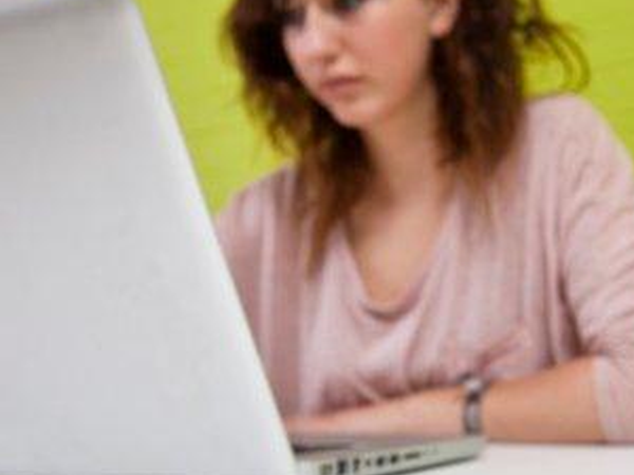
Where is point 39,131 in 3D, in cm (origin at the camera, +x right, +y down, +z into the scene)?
(-13, -5, 50)

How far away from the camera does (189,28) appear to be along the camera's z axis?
1650 mm

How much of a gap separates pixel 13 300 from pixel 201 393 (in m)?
0.12

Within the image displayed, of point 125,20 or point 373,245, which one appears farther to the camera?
point 373,245

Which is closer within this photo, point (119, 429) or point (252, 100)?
point (119, 429)

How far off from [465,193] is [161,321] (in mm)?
862

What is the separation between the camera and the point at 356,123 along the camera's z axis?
4.60 feet

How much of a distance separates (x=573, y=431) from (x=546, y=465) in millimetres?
311

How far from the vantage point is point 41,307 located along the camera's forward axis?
55 centimetres

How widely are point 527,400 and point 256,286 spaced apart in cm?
58

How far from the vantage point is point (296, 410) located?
55.6 inches

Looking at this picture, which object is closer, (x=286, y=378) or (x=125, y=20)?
(x=125, y=20)

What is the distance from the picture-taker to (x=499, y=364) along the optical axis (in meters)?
1.24

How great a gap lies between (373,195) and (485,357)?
30 centimetres

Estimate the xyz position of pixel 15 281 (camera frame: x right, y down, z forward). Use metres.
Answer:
(-0.16, 0.02, 0.55)

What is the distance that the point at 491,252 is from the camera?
128 centimetres

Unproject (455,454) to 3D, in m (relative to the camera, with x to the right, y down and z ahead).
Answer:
(0.10, 0.15, 0.70)

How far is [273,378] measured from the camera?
4.72ft

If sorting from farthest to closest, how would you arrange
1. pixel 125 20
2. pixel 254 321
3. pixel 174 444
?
pixel 254 321
pixel 174 444
pixel 125 20

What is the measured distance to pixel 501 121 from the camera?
1.30 metres

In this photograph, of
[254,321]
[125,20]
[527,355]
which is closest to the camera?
[125,20]

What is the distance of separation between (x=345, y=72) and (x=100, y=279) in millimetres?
889

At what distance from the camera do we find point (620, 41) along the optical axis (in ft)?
3.93
